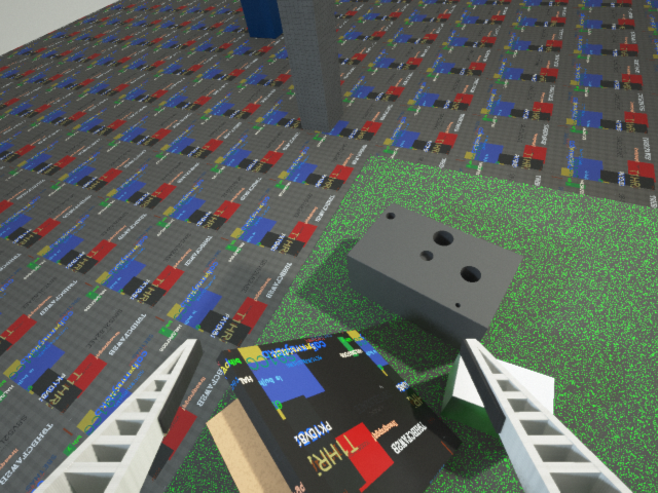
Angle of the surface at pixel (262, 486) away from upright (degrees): 90
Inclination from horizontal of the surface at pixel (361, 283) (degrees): 90
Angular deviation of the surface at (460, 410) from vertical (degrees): 0
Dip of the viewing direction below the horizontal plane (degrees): 51
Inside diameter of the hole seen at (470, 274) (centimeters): 2
